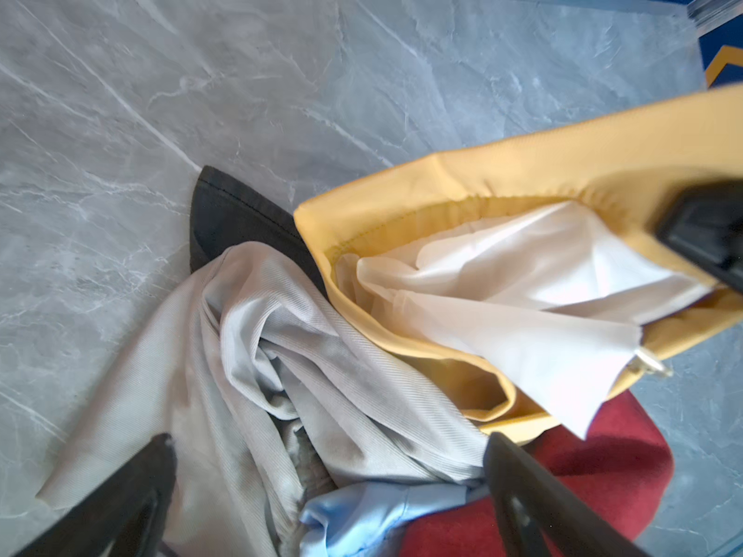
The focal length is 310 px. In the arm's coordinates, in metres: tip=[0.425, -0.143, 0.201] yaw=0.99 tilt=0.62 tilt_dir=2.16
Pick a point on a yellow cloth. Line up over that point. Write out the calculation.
Yellow cloth: at (619, 161)
Spot straight below the gripper: (283, 378)
Error right in the picture ≈ 0.065 m
Error up in the picture ≈ 0.075 m
Picture right, in the arm's axes = (cos(yaw), sin(yaw)) = (cos(0.99), sin(0.99)) = (0.549, 0.836)
Picture up, in the arm's axes = (-sin(yaw), cos(yaw)) = (-0.836, 0.549)
Move = error right * picture right + error up * picture up = 0.065 * (0.549, 0.836) + 0.075 * (-0.836, 0.549) = (-0.027, 0.096) m
New position = tip + move = (0.425, -0.143) + (-0.027, 0.096) = (0.398, -0.047) m
Length of the move = sqrt((-0.027)^2 + 0.096^2) = 0.100 m
Lined up to begin with (within 0.02 m)? 0.100 >= 0.02, so no
